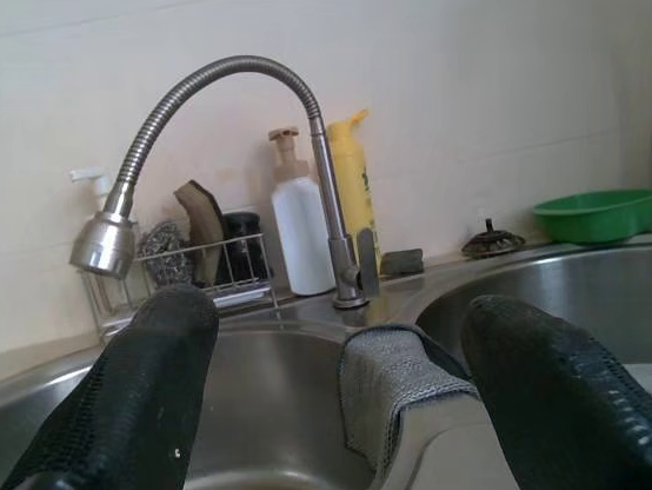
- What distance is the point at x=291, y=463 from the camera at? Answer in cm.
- 47.8 cm
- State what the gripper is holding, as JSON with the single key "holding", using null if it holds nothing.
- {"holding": null}
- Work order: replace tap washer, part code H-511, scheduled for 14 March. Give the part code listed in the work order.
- The part code is H-511.
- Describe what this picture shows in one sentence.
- Two dark gripper fingers reach over a double steel sink with a curved flexible tap, a grey cloth draped over the divider, and bottles, a wire rack and a green basin along the wall.
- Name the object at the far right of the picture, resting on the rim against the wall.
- A green plastic basin
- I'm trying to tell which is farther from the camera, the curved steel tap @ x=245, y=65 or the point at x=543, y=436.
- the curved steel tap @ x=245, y=65
